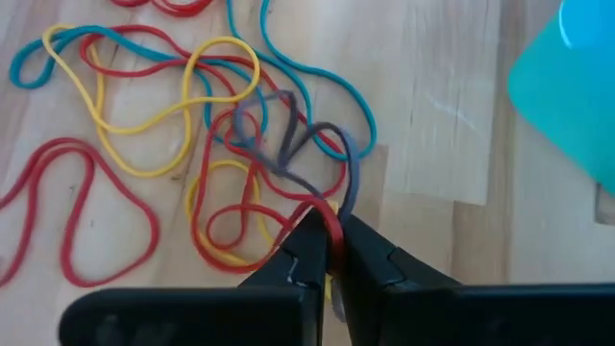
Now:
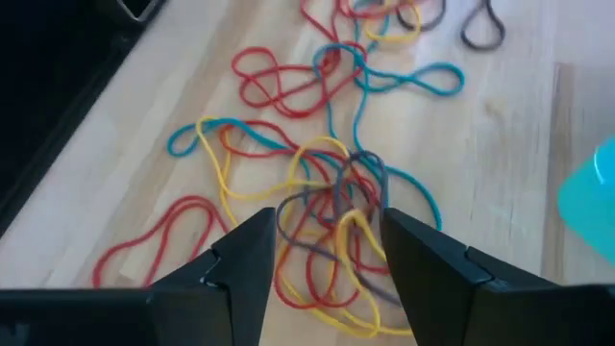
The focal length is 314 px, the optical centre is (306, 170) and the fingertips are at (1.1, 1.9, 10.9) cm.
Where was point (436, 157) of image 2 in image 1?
[367, 47]
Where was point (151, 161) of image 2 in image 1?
out of view
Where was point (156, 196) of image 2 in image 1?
[10, 145]
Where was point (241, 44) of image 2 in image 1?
out of view
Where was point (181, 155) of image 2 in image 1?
[34, 86]
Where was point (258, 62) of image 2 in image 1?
out of view
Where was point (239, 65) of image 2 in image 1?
out of view
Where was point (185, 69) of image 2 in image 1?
out of view
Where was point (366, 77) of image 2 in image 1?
out of view
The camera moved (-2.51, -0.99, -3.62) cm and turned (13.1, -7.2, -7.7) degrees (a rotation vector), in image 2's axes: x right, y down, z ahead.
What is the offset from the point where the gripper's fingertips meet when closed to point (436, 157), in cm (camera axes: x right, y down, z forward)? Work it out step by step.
In image 1: (367, 47)
Lens distortion: small
Without the rotation = (367, 47) rotated by (-13.1, 7.2, 7.7) degrees = (415, 133)
Parallax in y = 133 - 157 = -24 px
Pixels from centre = 133 - 170 = -37 px
Depth = (focal length * move down - pixels from centre * move ahead) / parallax = (314 * (-0.99) - (-37) * (-3.62)) / (-24) = (-310.86 - 133.94) / (-24) = -444.8 / (-24) = 18.5 cm
Right of the camera = (x - centre x) * depth / focal length = (436 - 306) * 18.5 / 314 = 7.7 cm
Down from the camera = (y - centre y) * depth / focal length = (157 - 170) * 18.5 / 314 = -0.8 cm
From the fingertips = (right, down, depth) - fingertips = (7.7, -0.8, 18.5) - (1.1, 1.9, 10.9) = (6.6, -2.7, 7.6) cm
Between the fingers? no
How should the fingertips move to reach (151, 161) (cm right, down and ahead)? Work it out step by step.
In image 1: out of view, so can't triangulate
Estimated depth: about 21.6 cm
Right of the camera = (x - centre x) * depth / focal length = (151 - 306) * 21.6 / 314 = -10.7 cm
Down from the camera = (y - centre y) * depth / focal length = (161 - 170) * 21.6 / 314 = -0.6 cm
From the fingertips = (right, down, depth) - fingertips = (-10.7, -0.6, 21.6) - (1.1, 1.9, 10.9) = (-11.8, -2.5, 10.7) cm
Between the fingers? no
